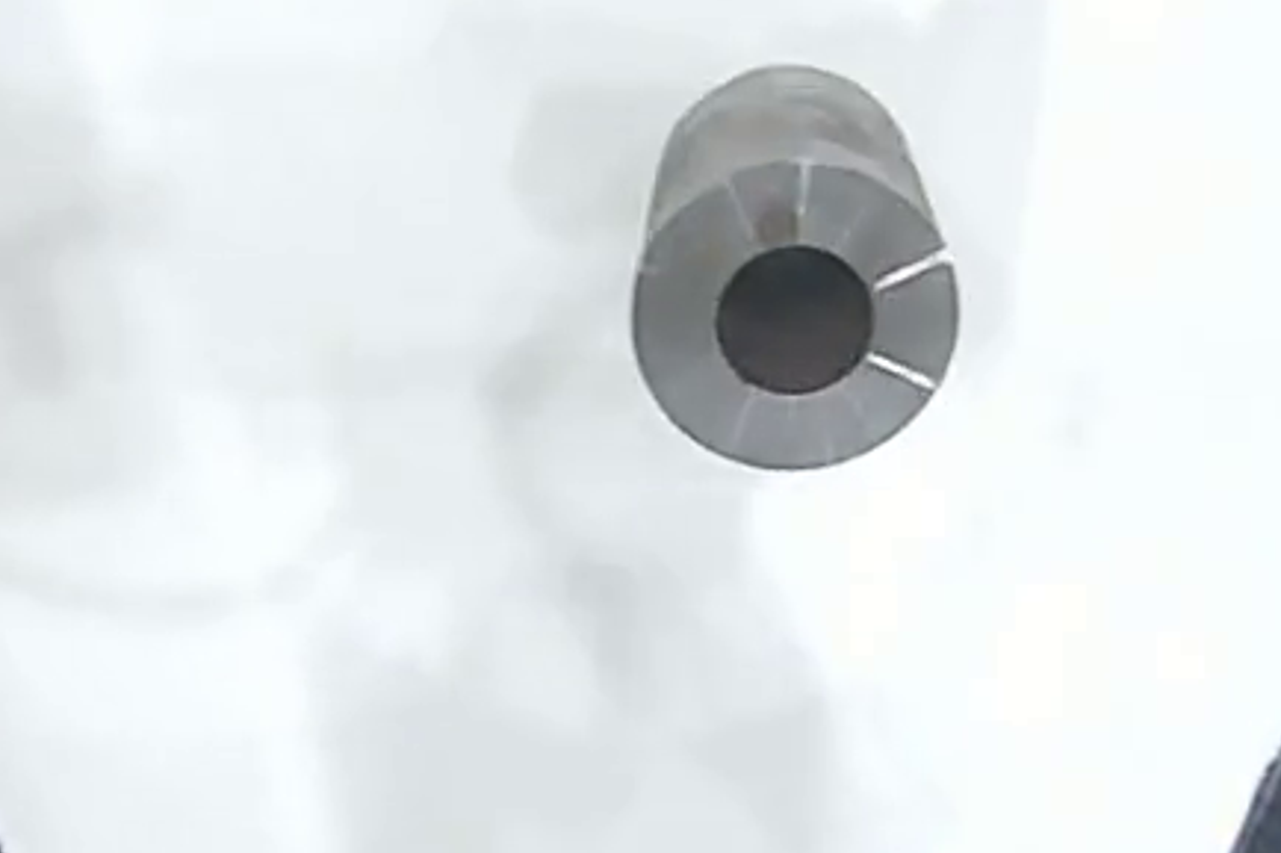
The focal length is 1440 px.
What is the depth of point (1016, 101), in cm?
20.5
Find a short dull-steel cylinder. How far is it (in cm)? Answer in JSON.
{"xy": [801, 311], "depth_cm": 16.8}
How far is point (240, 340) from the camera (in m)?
0.23
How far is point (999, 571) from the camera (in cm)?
24.4
